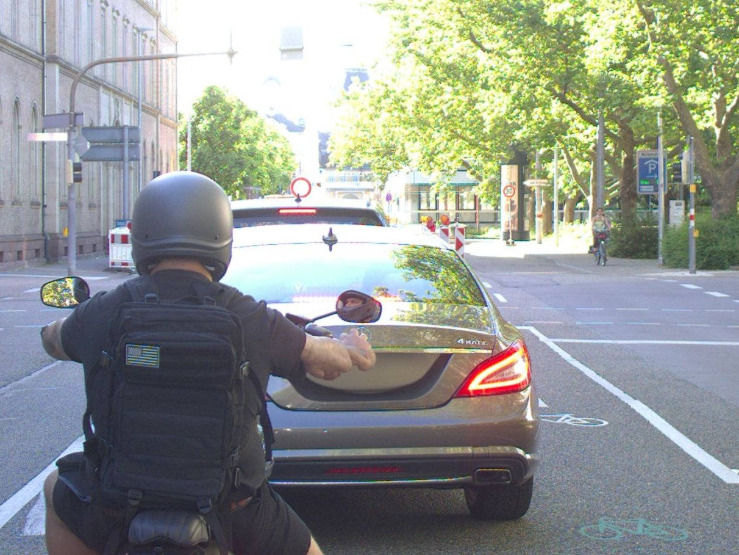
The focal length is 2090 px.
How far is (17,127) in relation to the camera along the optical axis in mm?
53838

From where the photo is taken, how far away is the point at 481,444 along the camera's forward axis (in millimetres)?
9048

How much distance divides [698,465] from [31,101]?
4416cm

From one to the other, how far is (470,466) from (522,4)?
61774mm

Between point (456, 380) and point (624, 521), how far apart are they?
1.62 meters

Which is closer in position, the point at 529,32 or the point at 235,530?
the point at 235,530

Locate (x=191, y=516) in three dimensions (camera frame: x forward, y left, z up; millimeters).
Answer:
(4847, 412, -548)

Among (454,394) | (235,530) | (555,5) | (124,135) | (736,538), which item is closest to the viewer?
(235,530)

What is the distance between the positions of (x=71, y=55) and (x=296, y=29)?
11132 millimetres

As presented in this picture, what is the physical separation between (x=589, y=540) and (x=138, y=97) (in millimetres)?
66938

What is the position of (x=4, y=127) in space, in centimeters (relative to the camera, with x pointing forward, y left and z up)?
(5131, 897, 366)

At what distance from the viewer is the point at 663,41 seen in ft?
187

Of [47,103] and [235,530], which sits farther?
[47,103]

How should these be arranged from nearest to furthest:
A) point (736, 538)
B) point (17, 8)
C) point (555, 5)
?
point (736, 538)
point (17, 8)
point (555, 5)

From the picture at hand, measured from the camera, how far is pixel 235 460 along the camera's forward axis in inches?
194

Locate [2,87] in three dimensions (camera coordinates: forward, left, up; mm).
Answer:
(51070, 8996, 4607)

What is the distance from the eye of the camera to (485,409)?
9.13 m

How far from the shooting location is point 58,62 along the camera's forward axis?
5961 cm

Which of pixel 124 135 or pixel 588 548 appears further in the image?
pixel 124 135

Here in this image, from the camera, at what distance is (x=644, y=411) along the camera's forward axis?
52.5 feet

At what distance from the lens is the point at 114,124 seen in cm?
6462

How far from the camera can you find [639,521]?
10.4 m

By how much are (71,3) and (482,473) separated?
5297 centimetres
